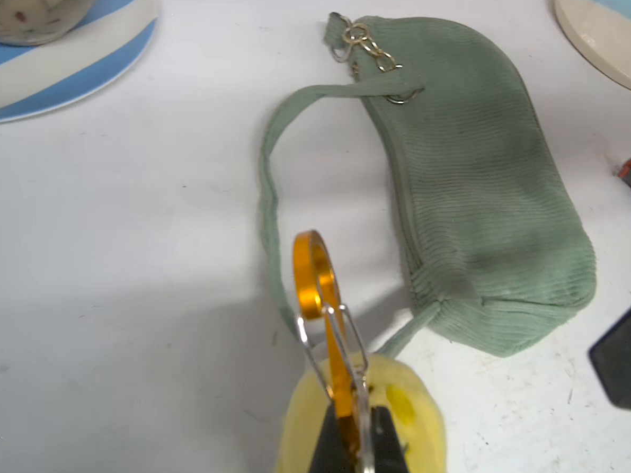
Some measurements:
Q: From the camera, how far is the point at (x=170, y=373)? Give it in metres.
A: roughly 0.188 metres
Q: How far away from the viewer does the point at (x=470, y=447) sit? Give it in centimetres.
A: roughly 19.3 centimetres
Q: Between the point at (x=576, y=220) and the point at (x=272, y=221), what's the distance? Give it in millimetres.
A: roughly 245 millimetres
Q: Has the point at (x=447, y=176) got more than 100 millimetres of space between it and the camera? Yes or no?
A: yes
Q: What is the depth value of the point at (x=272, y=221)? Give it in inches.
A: roughly 9.0 inches
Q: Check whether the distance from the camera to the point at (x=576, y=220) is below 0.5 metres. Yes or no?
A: yes
